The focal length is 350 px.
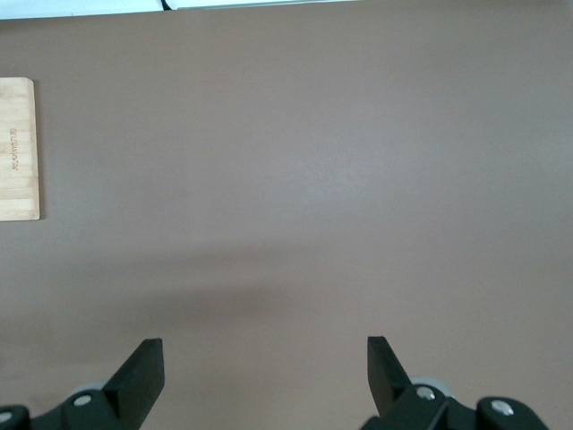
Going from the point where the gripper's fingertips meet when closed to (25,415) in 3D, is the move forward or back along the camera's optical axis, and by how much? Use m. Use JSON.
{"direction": "back", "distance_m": 0.065}

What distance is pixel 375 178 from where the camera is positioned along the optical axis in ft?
1.96

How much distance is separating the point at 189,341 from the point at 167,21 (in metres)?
0.56

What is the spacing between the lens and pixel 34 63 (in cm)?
58.8

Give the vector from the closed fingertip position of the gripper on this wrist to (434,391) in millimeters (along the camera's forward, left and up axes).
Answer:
(-61, -54, 7)

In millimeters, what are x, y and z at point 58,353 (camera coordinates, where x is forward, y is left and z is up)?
(605, 406, -242)

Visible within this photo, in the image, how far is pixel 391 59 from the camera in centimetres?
59.0

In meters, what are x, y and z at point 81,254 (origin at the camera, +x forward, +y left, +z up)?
(0.600, 0.361, -0.067)

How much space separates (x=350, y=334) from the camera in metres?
0.60

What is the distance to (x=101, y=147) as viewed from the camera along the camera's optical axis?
1.947 feet

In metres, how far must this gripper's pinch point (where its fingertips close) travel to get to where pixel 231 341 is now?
0.48

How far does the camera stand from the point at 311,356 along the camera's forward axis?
23.87 inches

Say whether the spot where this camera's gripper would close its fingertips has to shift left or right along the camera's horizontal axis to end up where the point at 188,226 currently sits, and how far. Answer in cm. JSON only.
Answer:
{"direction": "left", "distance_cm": 16.2}

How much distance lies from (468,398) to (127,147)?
743mm

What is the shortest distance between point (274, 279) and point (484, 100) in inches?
18.77

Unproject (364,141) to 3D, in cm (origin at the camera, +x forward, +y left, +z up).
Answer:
(59.4, -13.0, 12.9)

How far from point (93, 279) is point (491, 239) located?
2.288 ft

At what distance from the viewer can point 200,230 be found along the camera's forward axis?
599 millimetres

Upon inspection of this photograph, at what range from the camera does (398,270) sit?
0.60m

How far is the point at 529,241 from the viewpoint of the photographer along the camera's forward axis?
600 mm

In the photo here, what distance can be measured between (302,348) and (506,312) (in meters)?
0.36

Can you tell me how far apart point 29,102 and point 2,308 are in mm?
360
